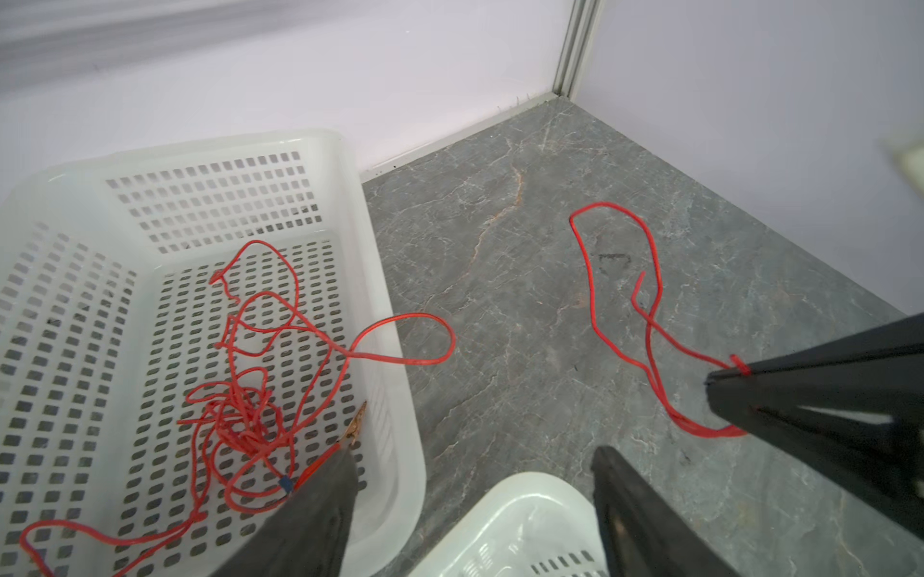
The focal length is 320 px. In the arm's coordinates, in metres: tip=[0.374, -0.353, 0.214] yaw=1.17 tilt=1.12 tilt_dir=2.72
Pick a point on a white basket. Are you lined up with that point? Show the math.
White basket: at (369, 260)
Spot straight below the gripper: (451, 520)
Offset right in the image ≈ -0.067 m
Offset up in the image ≈ 0.146 m
Image right, in the arm's axes = (cos(yaw), sin(yaw)) = (cos(1.17), sin(1.17)) = (0.390, 0.921)
Image up, in the arm's axes = (-sin(yaw), cos(yaw)) = (-0.921, 0.390)
Move = offset right × image right + offset up × image up = -0.067 × (0.390, 0.921) + 0.146 × (-0.921, 0.390) = (-0.161, -0.005) m
New position = tip + move = (0.374, -0.353) + (-0.161, -0.005) = (0.213, -0.358) m
Distance to move = √((-0.161)² + (-0.005)²) = 0.161 m
Lined up (within 0.02 m)? 0.161 ≥ 0.02, so no
